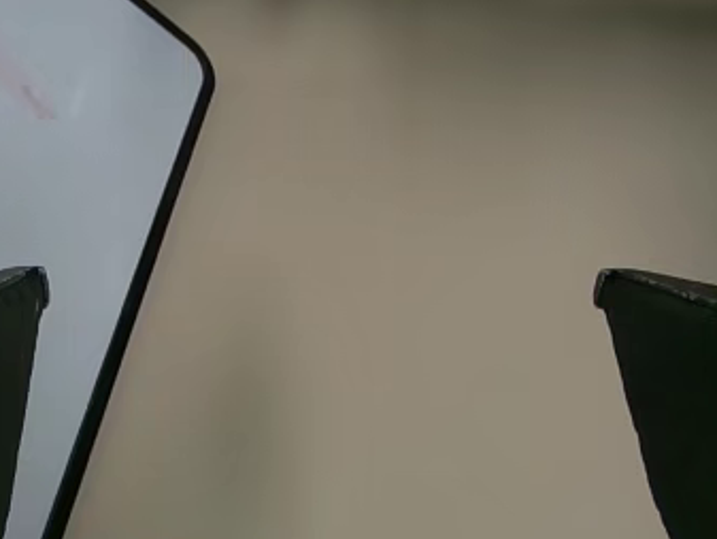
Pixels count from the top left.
Quick one: depth of pixel (128, 305), in centimetres?
Answer: 21.9 centimeters.
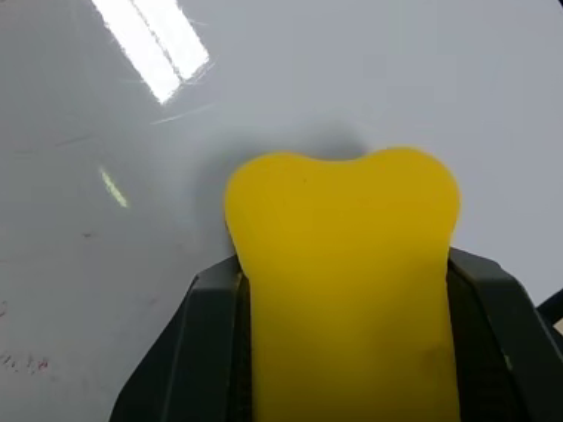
Quick one: depth of the eraser located at (348, 308), in centimetres?
Answer: 8.2 centimeters.
